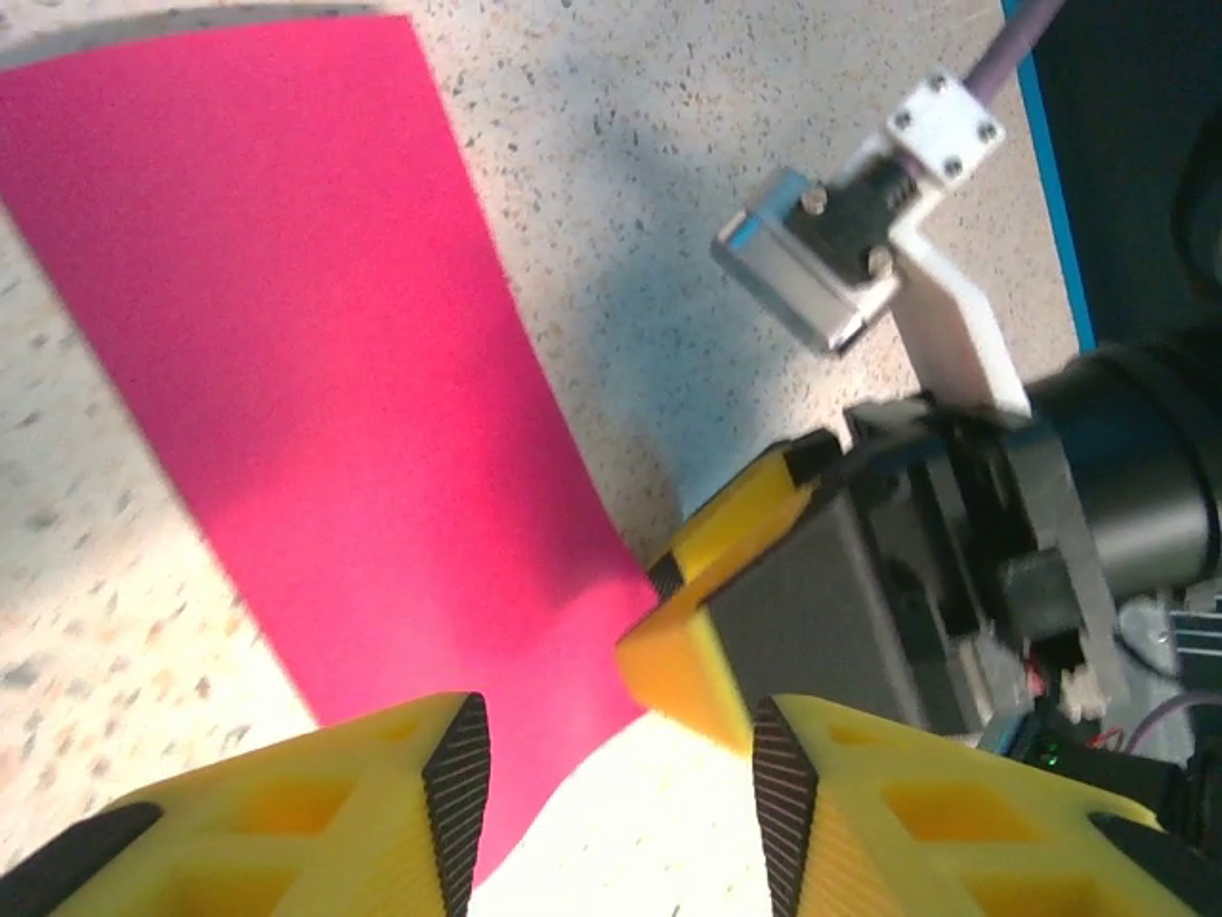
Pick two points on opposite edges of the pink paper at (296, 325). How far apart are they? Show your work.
True size ≈ 19.7 cm
Opposite edges: (174, 37), (516, 840)
Size in the image = sqrt((516 - 174)^2 + (840 - 37)^2) = 873 px
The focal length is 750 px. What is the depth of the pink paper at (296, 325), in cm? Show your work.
Depth = focal length * true size / size in the image = 750 * 19.7 / 873 = 16.9 cm
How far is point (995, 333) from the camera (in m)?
0.155
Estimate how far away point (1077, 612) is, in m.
0.136
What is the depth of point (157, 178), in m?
0.145
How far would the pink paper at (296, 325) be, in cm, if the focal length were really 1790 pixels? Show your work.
Depth = focal length * true size / size in the image = 1790 * 19.7 / 873 = 40.4 cm
